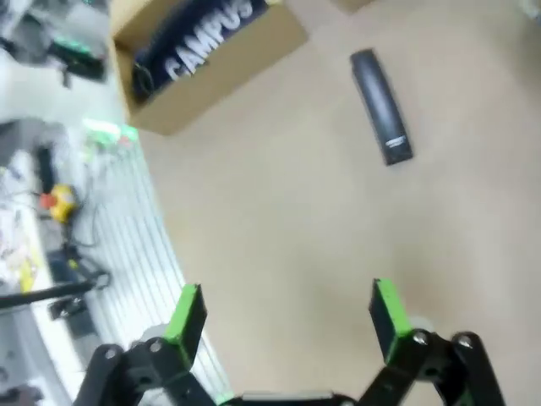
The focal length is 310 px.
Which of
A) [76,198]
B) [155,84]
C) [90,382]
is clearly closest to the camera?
[90,382]

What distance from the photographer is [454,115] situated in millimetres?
279

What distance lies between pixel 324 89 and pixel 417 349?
0.315 m

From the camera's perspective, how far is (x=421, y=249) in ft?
0.959

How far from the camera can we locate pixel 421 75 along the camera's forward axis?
0.962 feet

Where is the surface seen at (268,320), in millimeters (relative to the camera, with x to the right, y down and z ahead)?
(-3, 137, 356)

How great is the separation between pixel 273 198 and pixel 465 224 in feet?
0.723

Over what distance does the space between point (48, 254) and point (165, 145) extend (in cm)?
57.6

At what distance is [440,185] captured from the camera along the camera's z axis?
0.938 ft

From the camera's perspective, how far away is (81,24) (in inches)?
64.20

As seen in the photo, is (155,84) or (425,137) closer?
(425,137)

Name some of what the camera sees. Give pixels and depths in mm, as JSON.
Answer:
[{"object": "stapler", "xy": [380, 105], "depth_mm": 273}, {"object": "pouch", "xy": [199, 38], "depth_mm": 357}, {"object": "box", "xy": [229, 63], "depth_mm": 330}]

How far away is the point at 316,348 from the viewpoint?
1.089 ft

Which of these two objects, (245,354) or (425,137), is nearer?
(425,137)

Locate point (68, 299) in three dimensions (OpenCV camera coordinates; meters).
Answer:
(-0.516, 0.232, 0.632)

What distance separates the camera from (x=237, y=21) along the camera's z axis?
1.188ft

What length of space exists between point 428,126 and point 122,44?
459 mm

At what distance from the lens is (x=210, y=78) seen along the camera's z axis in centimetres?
34.0
